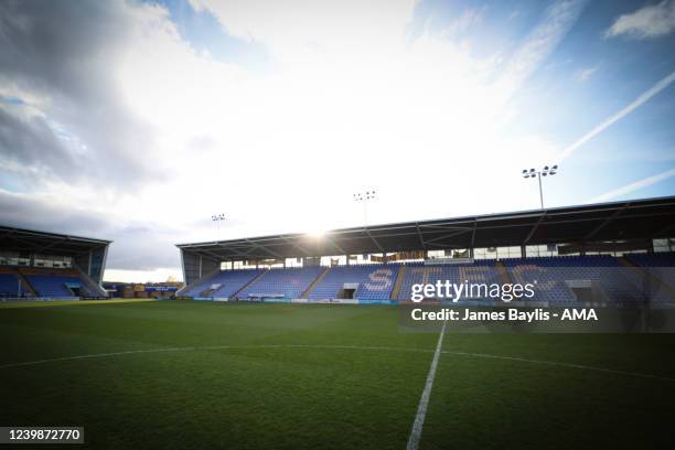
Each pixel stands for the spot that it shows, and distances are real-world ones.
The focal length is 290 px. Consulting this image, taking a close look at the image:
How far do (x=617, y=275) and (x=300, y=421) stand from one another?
129 feet

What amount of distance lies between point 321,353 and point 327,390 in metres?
3.64

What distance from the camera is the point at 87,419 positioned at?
4.84m

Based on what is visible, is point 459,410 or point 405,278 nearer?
point 459,410

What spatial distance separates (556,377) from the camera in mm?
7047

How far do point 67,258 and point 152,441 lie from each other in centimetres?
6840

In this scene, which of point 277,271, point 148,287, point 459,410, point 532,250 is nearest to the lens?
point 459,410

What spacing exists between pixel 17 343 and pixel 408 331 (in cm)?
1634

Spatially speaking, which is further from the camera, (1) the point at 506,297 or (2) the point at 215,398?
(1) the point at 506,297

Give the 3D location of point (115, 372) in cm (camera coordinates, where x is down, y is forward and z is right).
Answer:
(386, 750, -583)

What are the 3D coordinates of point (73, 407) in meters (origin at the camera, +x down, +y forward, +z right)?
(3.39, 5.31, -4.91)

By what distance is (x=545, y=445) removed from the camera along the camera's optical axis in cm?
402

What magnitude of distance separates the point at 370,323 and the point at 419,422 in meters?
13.4

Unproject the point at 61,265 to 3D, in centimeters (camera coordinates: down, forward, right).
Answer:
(736, 5225, -5048)

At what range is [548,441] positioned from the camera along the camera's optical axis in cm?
410

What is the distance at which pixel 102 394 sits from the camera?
599 centimetres

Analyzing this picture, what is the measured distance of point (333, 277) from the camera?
43.8 meters

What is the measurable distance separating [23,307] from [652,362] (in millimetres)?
46179

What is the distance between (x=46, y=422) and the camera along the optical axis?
4797 millimetres

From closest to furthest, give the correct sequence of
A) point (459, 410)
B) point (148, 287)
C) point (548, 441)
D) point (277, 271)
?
point (548, 441)
point (459, 410)
point (277, 271)
point (148, 287)

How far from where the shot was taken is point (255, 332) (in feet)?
46.3

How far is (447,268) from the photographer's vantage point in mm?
38938

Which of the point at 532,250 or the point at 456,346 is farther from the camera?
the point at 532,250
